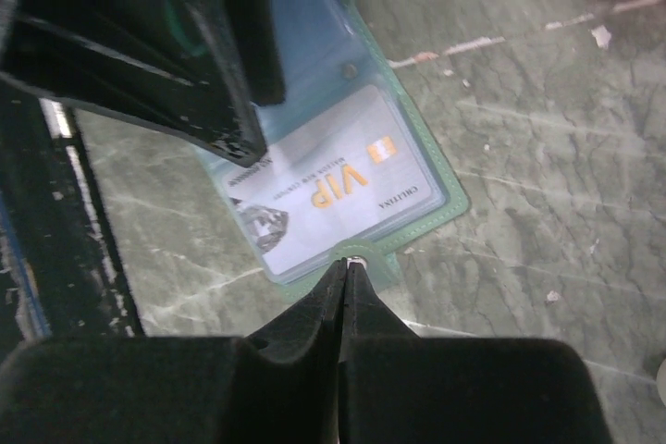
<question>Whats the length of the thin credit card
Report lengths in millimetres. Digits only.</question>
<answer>87</answer>
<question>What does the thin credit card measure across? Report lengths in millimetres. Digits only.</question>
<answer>55</answer>
